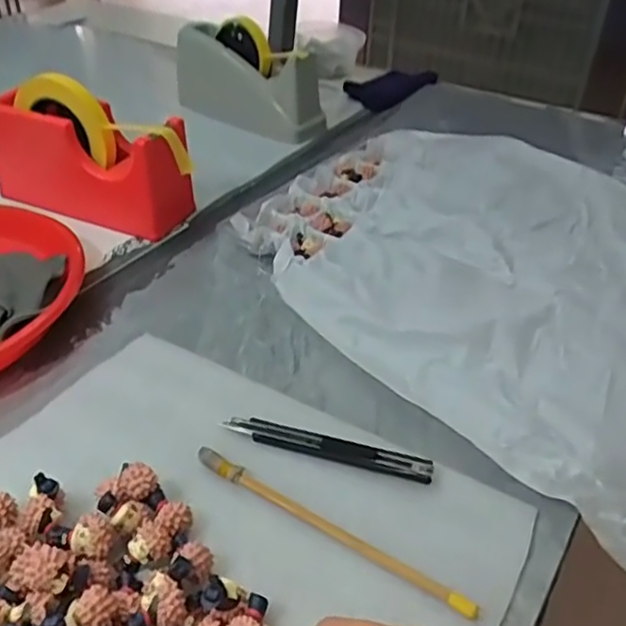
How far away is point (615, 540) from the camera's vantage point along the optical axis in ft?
1.259

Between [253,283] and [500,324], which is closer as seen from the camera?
[500,324]

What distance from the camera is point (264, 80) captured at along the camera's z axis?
34.51 inches

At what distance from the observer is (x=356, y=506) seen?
40.2 centimetres

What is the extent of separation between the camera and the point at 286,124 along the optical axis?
0.869m

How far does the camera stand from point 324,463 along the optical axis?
0.422m

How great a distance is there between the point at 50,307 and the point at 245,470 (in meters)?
0.220

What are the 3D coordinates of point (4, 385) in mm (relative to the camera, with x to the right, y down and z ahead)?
(-232, 54, 485)

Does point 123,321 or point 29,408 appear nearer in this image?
point 29,408

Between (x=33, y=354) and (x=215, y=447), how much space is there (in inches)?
6.96

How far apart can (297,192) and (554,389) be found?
354 millimetres

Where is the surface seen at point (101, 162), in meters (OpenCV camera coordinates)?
(-0.217, -0.154, 0.657)

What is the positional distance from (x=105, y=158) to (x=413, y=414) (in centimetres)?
41.5

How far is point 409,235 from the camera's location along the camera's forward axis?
1.943 feet

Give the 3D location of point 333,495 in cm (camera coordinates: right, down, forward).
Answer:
(1.2, 11.2, 40.7)

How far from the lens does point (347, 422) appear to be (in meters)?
0.451

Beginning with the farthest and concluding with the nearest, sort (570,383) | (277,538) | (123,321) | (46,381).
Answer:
1. (123,321)
2. (46,381)
3. (570,383)
4. (277,538)

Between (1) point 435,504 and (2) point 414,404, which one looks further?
(2) point 414,404

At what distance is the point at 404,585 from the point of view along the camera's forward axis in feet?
1.172

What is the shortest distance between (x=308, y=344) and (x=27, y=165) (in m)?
0.383

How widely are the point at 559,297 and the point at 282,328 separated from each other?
21.4 centimetres

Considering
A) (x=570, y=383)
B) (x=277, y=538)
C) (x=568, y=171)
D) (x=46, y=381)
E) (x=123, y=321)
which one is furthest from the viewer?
(x=568, y=171)

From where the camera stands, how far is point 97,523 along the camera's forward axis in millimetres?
350
